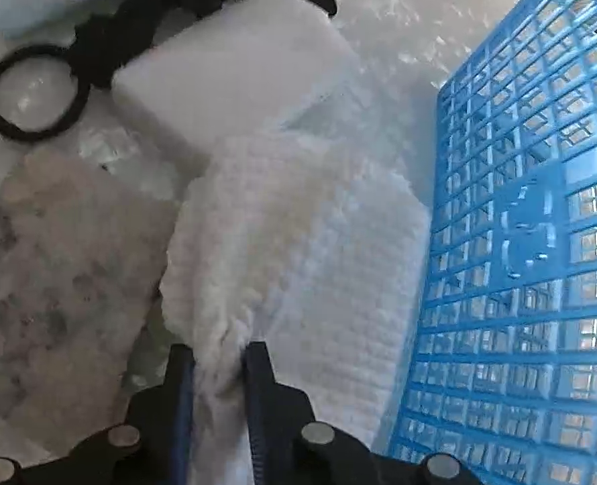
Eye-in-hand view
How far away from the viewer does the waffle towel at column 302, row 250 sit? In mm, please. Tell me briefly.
Roughly 117mm from the viewpoint.
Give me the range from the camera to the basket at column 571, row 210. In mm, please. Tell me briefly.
Approximately 102mm.
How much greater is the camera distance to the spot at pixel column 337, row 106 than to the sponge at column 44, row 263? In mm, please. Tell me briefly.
The gap is 50mm.
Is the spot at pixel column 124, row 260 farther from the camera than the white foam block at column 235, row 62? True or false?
false
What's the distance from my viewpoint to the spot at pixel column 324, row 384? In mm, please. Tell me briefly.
Roughly 122mm.
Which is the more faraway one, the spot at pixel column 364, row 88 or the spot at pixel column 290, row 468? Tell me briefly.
The spot at pixel column 364, row 88 is further away.
